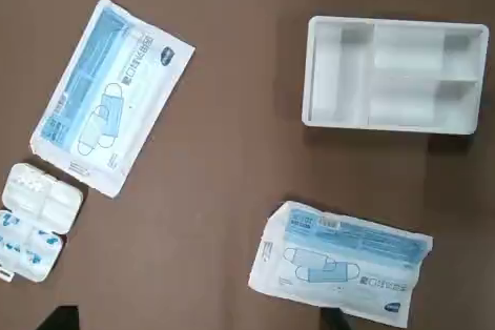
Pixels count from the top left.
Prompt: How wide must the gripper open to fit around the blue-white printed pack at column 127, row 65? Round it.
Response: Maybe 0.14 metres.

